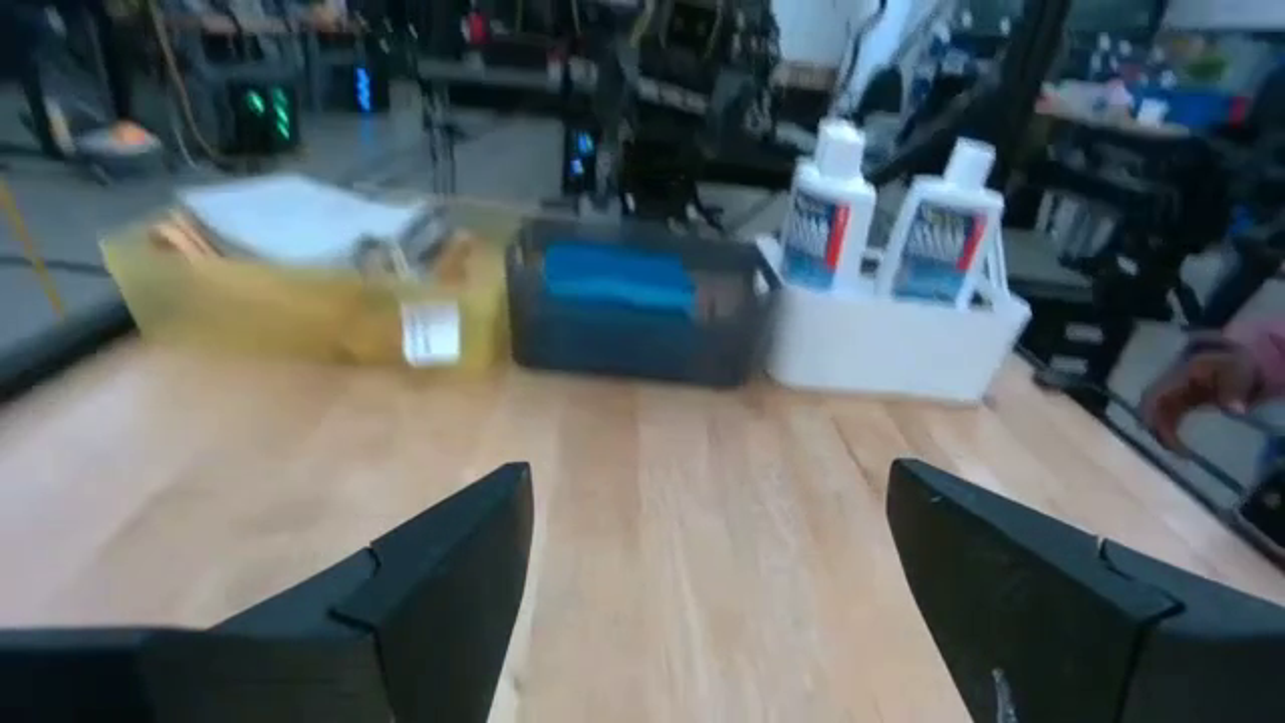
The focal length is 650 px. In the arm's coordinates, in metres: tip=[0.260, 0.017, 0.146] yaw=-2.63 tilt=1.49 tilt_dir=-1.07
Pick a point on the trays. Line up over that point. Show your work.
Trays: pixel (639, 338)
Spot straight below the gripper: below the picture
Error right in the picture: about -0.006 m
Error up in the picture: about 0.337 m
Picture right, in the arm's axes = (cos(yaw), sin(yaw)) = (cos(-2.63), sin(-2.63)) = (-0.872, -0.490)
Picture up, in the arm's axes = (-sin(yaw), cos(yaw)) = (0.490, -0.872)
Move = error right * picture right + error up * picture up = -0.006 * (-0.872, -0.490) + 0.337 * (0.490, -0.872) = (0.170, -0.291) m
Target = tip + move = (0.260, 0.017) + (0.170, -0.291) = (0.430, -0.274) m
Distance to move = sqrt(0.170^2 + (-0.291)^2) = 0.337 m
Lined up already (within 0.02 m)? 0.337 >= 0.02, so no
